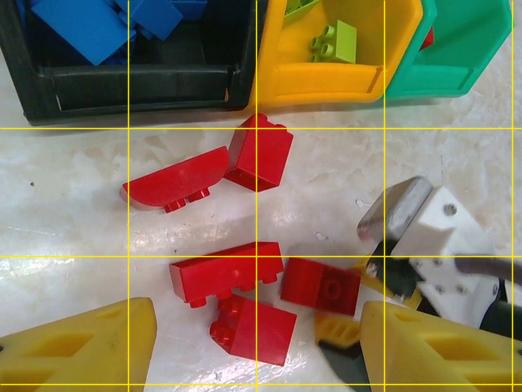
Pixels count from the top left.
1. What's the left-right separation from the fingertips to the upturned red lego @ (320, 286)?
4.3 centimetres right
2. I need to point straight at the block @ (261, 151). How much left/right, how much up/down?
0.2 centimetres right / 0.9 centimetres up
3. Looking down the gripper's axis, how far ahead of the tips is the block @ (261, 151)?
roughly 12.8 centimetres
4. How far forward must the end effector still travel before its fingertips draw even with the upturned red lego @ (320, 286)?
roughly 10.2 centimetres
